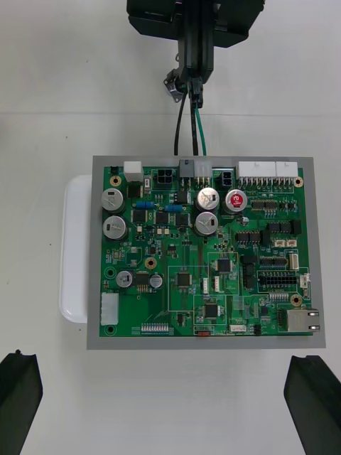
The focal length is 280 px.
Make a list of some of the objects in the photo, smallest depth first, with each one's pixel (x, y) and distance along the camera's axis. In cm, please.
1. gray rectangular plate: [317, 340]; 21.9 cm
2. green circuit board: [222, 253]; 23.0 cm
3. white plastic tray: [75, 235]; 26.5 cm

